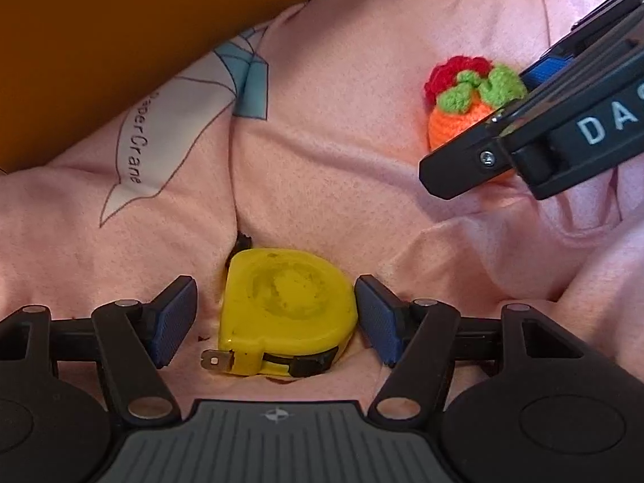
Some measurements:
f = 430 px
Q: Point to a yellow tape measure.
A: (288, 312)
